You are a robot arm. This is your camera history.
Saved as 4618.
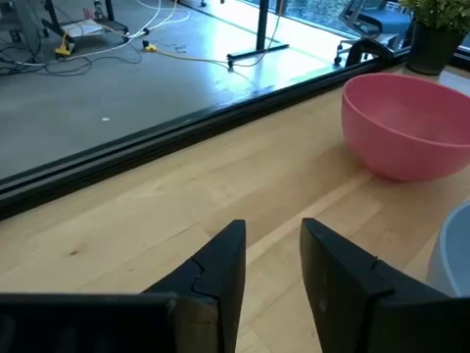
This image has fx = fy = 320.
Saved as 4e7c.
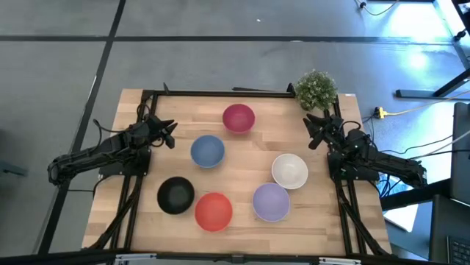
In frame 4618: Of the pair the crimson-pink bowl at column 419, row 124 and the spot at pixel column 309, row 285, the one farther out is the crimson-pink bowl at column 419, row 124.
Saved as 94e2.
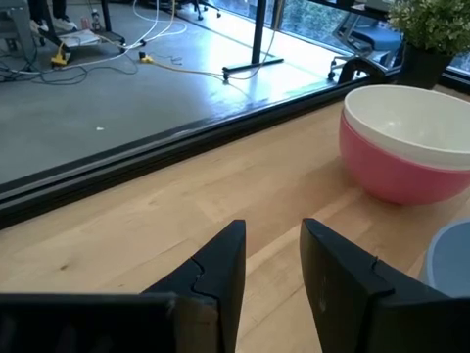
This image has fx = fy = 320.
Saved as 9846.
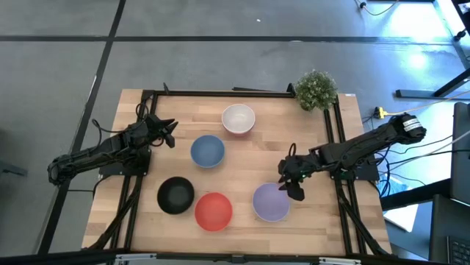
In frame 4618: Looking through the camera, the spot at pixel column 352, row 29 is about 3.082m away.
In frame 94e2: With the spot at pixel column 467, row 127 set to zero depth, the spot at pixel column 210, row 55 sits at 2.942m.
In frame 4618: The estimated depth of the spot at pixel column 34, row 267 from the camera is 0.238m.
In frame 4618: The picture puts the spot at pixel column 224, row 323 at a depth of 0.065m.
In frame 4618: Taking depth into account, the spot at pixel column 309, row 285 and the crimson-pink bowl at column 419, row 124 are 0.363m apart.
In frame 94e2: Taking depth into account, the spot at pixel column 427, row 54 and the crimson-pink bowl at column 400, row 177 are 0.376m apart.
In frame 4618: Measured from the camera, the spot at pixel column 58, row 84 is 2.321m away.
